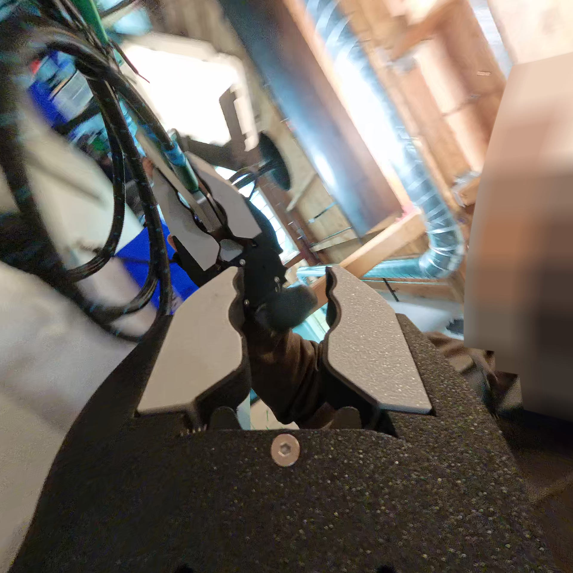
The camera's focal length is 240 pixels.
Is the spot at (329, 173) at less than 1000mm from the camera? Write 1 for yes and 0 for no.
0
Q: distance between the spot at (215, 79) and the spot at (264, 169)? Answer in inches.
about 48.6in
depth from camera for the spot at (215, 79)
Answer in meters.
about 0.501m
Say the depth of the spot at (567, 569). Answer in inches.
about 5.7in
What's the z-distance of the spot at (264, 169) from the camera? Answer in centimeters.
about 167.4cm
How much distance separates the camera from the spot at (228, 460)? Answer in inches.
about 1.9in
